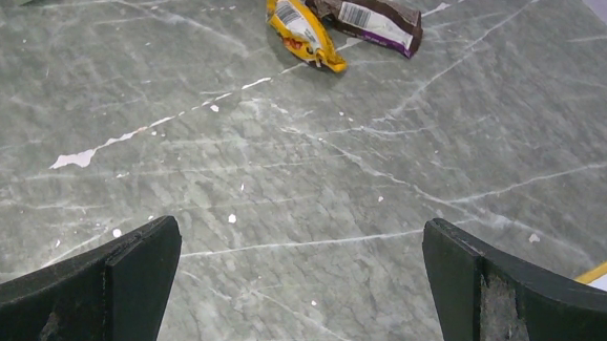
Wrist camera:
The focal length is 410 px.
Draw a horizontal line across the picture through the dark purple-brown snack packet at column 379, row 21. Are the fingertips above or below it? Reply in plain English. In the picture, the fingertips are below the dark purple-brown snack packet at column 379, row 21.
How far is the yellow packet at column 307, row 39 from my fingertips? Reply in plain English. I'd put it at 285 mm.
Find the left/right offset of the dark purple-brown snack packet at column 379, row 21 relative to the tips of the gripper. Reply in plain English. 67 mm to the right to line up with the dark purple-brown snack packet at column 379, row 21.
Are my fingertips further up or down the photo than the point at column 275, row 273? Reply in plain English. The fingertips are further up in the photo.
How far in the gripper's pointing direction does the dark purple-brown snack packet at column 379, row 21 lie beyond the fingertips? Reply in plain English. 308 mm in the pointing direction.
